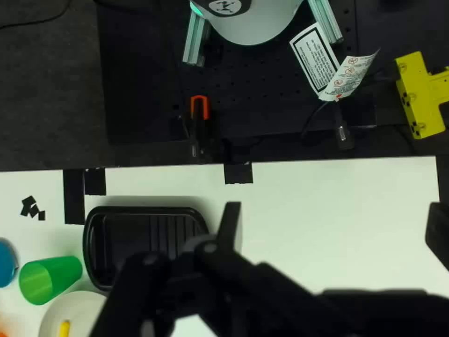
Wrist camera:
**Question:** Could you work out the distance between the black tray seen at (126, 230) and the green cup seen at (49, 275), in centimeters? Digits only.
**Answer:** 14.0

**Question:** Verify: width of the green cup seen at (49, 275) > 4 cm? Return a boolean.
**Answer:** true

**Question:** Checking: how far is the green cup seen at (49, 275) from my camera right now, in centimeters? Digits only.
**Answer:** 58.7

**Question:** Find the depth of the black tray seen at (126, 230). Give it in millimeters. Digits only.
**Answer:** 627

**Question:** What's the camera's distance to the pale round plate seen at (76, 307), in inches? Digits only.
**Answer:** 26.4

